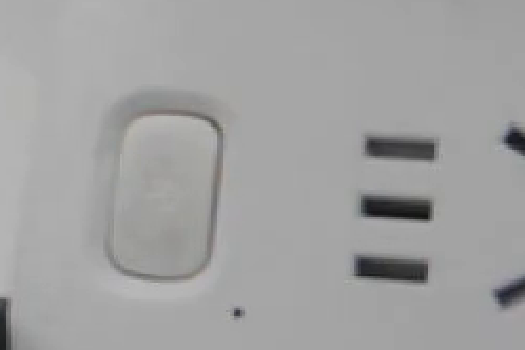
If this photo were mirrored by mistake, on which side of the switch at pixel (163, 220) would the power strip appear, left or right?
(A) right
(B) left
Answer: B
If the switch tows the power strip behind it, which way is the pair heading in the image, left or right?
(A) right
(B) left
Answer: B
